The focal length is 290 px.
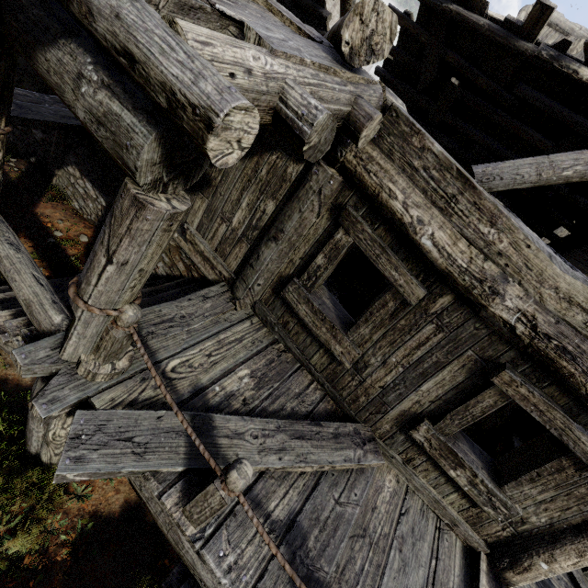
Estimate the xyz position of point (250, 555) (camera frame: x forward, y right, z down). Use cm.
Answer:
(248, -37, 221)

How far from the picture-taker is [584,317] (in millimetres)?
2668

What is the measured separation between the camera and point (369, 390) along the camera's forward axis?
3.88 m

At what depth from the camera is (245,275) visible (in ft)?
13.7

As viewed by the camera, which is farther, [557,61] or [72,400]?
[557,61]

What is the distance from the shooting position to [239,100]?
1.28m

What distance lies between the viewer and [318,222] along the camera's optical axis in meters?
3.75

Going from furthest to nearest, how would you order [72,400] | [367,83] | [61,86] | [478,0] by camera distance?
[478,0]
[367,83]
[72,400]
[61,86]

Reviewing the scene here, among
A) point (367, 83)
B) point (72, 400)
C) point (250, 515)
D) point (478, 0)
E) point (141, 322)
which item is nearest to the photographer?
point (250, 515)

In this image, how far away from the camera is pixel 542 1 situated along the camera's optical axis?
5.36 m

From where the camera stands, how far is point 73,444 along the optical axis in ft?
7.52

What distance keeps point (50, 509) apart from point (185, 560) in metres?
2.39

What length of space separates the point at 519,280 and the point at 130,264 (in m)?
3.43

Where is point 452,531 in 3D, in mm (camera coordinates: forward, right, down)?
(3760, 2027, 3037)

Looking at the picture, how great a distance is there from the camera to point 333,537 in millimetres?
2924

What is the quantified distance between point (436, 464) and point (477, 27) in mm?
8488

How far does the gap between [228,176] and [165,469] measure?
3521mm

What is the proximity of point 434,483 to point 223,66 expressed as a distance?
481 cm

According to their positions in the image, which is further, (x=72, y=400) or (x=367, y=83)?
(x=367, y=83)

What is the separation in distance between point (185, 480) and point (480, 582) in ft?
11.9

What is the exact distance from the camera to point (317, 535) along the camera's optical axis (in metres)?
2.86

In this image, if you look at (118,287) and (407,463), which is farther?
(407,463)

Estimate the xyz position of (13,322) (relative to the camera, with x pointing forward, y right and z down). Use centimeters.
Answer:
(302, -288, 29)
